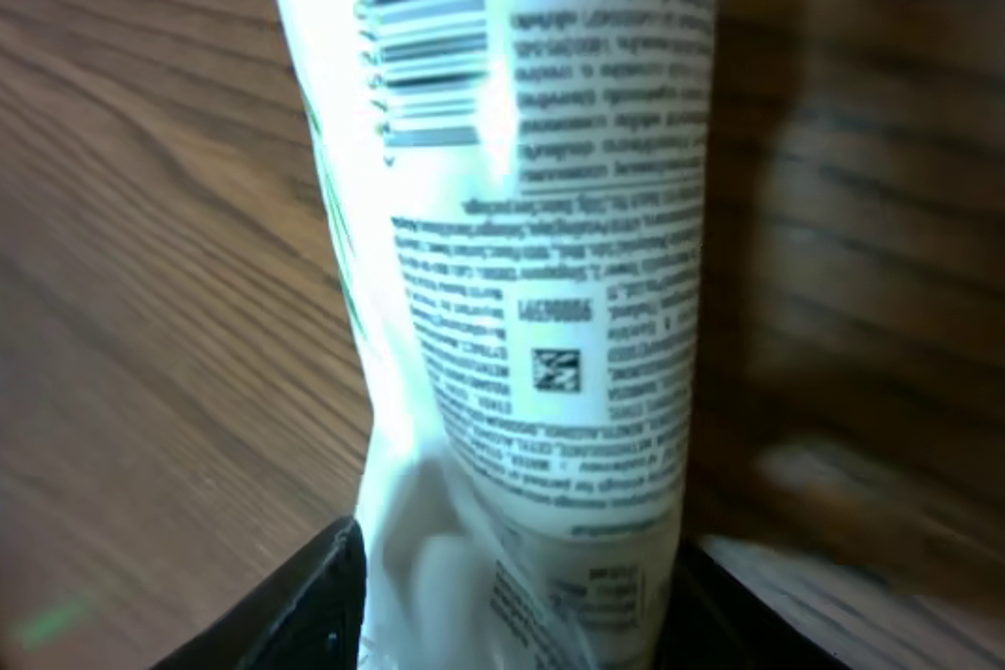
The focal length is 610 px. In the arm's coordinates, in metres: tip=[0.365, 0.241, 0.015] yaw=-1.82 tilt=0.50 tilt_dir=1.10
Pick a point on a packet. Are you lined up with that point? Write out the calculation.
Packet: at (510, 106)
Going straight down, the gripper lands at: (496, 552)
Error right in the image ≈ 0.008 m
Error up in the image ≈ 0.065 m
Image right, in the arm's axes = (cos(yaw), sin(yaw)) = (cos(-1.82), sin(-1.82)) = (-0.247, -0.969)
Image up, in the arm's axes = (-sin(yaw), cos(yaw)) = (0.969, -0.247)
Move = error right · image right + error up · image up = 0.008 · (-0.247, -0.969) + 0.065 · (0.969, -0.247) = (0.061, -0.024) m
New position = tip + move = (0.365, 0.241) + (0.061, -0.024) = (0.426, 0.217) m
Distance to move = √(0.061² + (-0.024)²) = 0.066 m
Lined up (within 0.02 m)? 0.066 ≥ 0.02, so no
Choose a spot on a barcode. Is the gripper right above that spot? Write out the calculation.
Barcode: at (431, 25)
Going straight down, the gripper lands at: (496, 552)
Error right in the image ≈ 0.000 m
Error up in the image ≈ 0.072 m
Image right, in the arm's axes = (cos(yaw), sin(yaw)) = (cos(-1.82), sin(-1.82)) = (-0.247, -0.969)
Image up, in the arm's axes = (-sin(yaw), cos(yaw)) = (0.969, -0.247)
Move = error right · image right + error up · image up = 0.000 · (-0.247, -0.969) + 0.072 · (0.969, -0.247) = (0.070, -0.018) m
New position = tip + move = (0.365, 0.241) + (0.070, -0.018) = (0.435, 0.223) m
Distance to move = √(0.070² + (-0.018)²) = 0.072 m
Lined up (within 0.02 m)? 0.072 ≥ 0.02, so no
